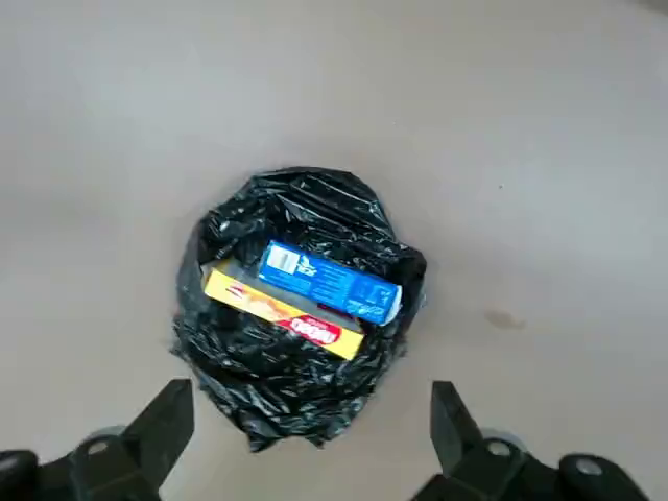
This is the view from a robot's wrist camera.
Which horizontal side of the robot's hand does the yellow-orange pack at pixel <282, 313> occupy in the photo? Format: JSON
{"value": "left"}
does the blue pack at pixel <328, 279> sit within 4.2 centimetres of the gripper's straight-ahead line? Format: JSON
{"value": true}
